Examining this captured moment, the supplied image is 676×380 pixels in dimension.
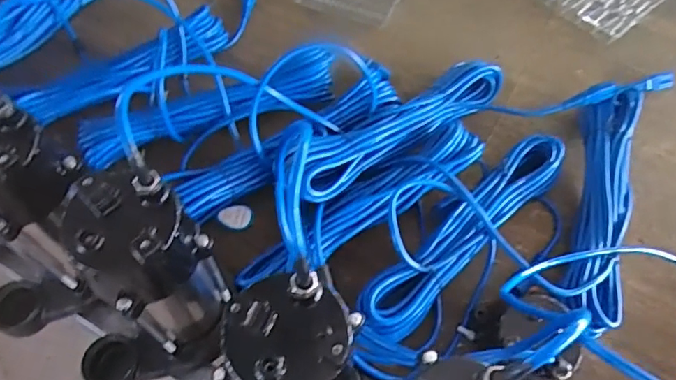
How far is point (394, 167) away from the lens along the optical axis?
0.633 metres

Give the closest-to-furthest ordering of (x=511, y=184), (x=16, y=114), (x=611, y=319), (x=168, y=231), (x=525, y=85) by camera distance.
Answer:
1. (x=168, y=231)
2. (x=16, y=114)
3. (x=611, y=319)
4. (x=511, y=184)
5. (x=525, y=85)

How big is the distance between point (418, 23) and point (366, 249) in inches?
16.44

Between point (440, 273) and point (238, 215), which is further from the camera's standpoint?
point (238, 215)

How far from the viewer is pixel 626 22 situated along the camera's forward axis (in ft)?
2.739

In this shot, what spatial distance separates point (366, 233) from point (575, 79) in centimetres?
43.1

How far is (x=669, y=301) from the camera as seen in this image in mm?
603

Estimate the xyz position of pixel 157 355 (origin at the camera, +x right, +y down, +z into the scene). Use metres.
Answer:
(-0.185, 0.169, 0.522)

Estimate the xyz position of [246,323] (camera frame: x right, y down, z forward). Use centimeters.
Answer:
(-5.9, 8.7, 33.3)

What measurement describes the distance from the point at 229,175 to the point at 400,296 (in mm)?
249

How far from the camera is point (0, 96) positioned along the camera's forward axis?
41.4 centimetres

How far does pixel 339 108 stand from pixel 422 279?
0.825ft

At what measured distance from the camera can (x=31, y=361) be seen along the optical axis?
4.133 ft

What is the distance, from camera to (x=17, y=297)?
0.579m

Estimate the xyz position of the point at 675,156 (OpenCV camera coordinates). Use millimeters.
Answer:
(471, -47, 711)

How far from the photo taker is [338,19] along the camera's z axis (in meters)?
0.853

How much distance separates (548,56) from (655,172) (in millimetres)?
237

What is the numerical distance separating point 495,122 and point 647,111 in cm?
22.8

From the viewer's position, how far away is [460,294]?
0.606 m

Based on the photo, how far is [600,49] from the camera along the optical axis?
31.96 inches

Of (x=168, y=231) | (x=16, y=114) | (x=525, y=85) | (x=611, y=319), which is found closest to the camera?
(x=168, y=231)

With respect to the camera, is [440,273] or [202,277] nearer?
[202,277]

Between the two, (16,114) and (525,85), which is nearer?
(16,114)
